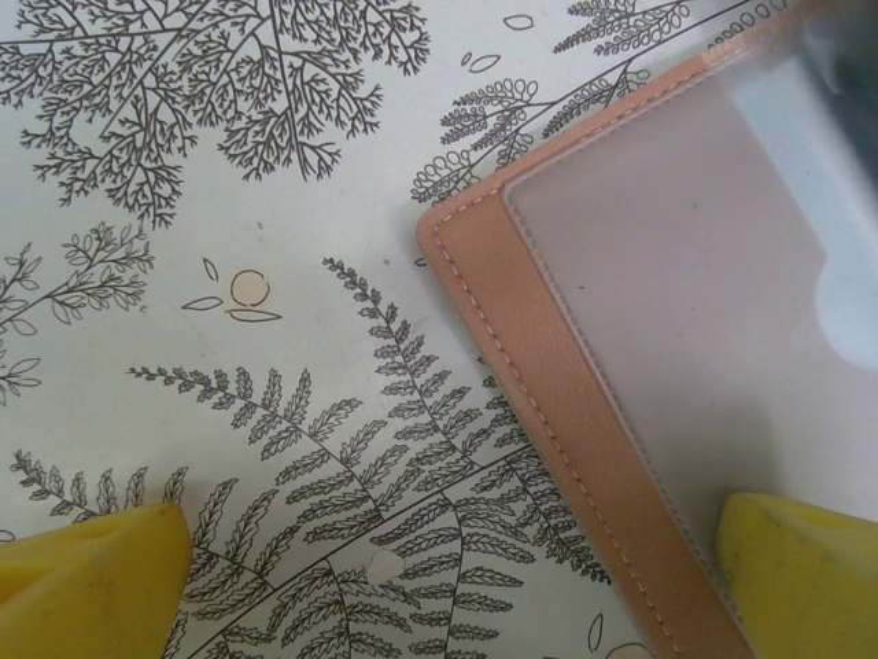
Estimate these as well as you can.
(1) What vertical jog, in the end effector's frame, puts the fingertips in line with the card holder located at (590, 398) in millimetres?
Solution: 19 mm up
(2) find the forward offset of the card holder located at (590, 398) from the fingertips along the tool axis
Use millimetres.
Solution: 12 mm
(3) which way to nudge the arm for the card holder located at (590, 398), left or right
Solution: Right
